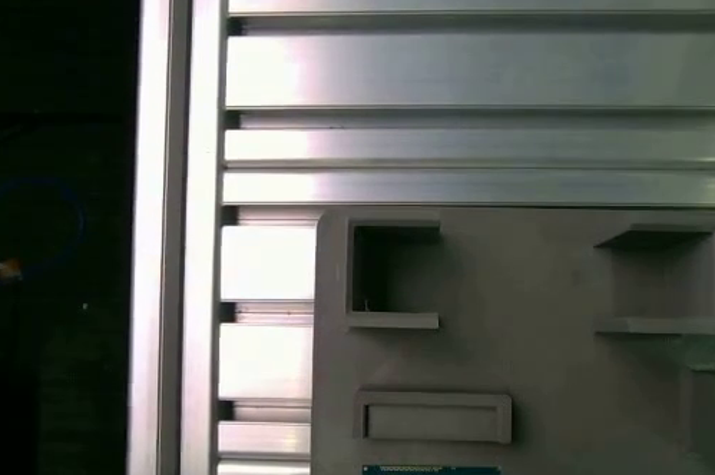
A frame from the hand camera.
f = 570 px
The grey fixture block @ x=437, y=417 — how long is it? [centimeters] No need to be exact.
6 cm end to end.
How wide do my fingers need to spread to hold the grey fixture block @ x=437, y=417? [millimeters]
I'd put it at 17 mm.
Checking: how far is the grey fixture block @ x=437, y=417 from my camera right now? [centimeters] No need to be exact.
Maybe 21 cm.
